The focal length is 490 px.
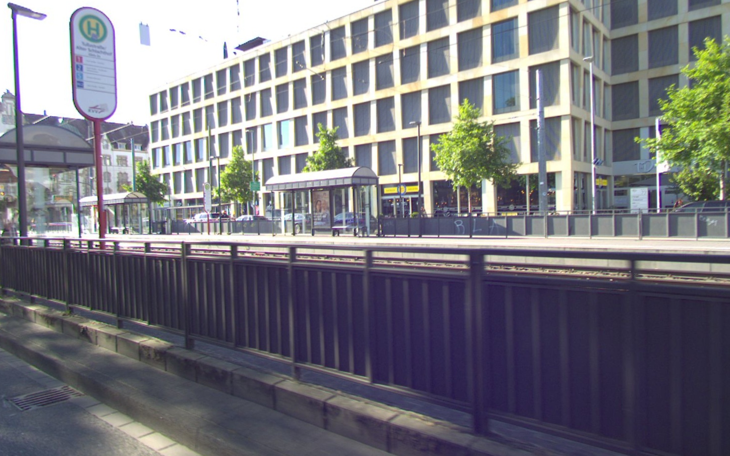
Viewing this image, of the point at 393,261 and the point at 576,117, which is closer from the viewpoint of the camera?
the point at 393,261

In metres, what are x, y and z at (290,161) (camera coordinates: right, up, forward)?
(-7.80, 6.83, 51.44)

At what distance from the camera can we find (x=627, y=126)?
4142cm

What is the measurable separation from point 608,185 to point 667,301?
41543 millimetres

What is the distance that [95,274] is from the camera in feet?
18.3

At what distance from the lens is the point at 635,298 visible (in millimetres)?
5507

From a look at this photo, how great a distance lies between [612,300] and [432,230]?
14.8m

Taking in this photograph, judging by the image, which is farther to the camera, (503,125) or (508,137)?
(503,125)

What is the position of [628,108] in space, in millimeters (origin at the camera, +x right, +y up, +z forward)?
(21670, 9628, 41652)

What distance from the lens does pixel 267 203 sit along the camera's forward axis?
5450 cm

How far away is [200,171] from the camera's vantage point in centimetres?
6223

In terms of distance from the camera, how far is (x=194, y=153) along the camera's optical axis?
63.0 meters

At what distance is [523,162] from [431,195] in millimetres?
8031

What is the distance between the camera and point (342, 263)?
14.4m

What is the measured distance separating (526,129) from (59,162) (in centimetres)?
3218

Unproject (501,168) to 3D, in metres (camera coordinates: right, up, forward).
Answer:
(8.20, 3.54, 30.21)

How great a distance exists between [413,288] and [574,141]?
110 ft

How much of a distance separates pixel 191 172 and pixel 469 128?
43.1 metres

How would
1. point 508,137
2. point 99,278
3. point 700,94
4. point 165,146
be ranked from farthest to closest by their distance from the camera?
point 165,146 > point 508,137 > point 700,94 > point 99,278

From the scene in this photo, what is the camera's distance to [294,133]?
51138 mm

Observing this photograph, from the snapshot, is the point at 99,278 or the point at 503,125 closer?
the point at 99,278

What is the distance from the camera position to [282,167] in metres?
52.5

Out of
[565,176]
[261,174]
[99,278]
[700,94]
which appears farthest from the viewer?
[261,174]
